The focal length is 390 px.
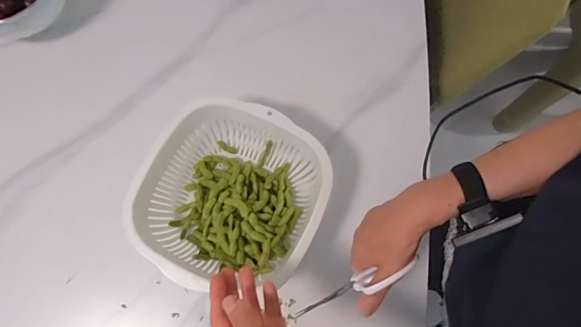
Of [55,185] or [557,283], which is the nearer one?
[557,283]

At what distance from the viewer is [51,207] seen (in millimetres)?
598

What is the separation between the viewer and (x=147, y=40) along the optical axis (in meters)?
0.685

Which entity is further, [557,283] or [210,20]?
[210,20]

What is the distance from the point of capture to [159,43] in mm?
684

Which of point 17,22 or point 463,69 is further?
point 463,69

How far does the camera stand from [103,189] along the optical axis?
2.018ft

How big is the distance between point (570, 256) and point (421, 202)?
145 millimetres

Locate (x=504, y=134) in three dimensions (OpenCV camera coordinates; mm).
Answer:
(750, -101, 1375)

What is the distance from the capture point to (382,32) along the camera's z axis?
0.694 m

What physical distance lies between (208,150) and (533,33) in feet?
1.821

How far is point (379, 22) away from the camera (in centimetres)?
70.2

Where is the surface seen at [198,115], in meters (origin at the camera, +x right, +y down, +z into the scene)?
(-0.130, -0.068, 0.553)

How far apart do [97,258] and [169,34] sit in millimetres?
392

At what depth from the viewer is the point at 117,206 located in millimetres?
612

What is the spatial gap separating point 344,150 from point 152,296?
366 millimetres

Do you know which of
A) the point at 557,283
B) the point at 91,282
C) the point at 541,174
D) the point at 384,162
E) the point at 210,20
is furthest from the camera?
the point at 210,20

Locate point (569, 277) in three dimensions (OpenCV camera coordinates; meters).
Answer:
(0.195, 0.080, 0.274)

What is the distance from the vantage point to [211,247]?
0.551m

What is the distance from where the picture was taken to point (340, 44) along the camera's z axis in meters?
0.684

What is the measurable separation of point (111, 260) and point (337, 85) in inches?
17.60

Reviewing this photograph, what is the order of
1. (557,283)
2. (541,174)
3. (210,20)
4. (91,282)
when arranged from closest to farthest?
(557,283), (541,174), (91,282), (210,20)

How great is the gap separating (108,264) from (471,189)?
1.642 ft
